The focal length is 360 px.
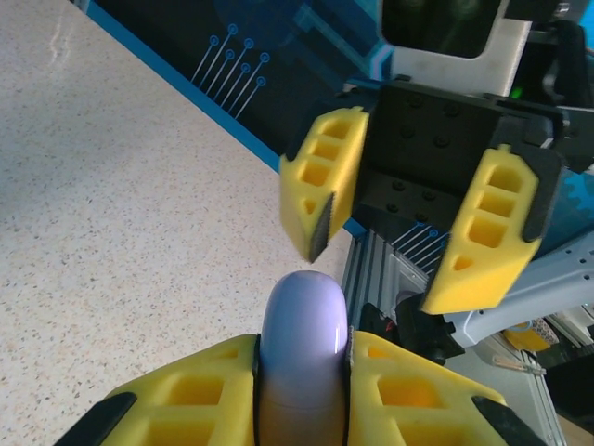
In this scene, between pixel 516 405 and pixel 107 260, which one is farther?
pixel 516 405

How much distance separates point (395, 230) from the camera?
773 mm

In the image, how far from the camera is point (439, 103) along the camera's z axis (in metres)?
0.154

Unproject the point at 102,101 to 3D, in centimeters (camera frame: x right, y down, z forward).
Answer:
(-28.3, -17.6, 52.2)

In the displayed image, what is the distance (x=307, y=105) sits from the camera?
0.680 m

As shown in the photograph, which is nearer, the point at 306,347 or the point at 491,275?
the point at 306,347

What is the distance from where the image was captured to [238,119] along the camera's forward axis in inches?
28.76

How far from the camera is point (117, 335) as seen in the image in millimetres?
349

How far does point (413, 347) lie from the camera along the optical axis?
1.465 feet

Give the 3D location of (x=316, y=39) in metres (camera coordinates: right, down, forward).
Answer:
(0.034, -0.313, 0.615)

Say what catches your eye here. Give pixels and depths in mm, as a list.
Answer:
- case [303, 340]: 75 mm

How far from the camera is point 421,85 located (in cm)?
16.1

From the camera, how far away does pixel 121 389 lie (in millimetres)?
64

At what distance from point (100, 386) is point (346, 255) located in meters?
0.453

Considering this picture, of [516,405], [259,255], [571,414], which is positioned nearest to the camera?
[259,255]

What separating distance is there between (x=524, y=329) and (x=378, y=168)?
0.845 metres

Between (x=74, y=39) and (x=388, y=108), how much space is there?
609 mm

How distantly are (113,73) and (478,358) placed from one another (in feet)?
2.848
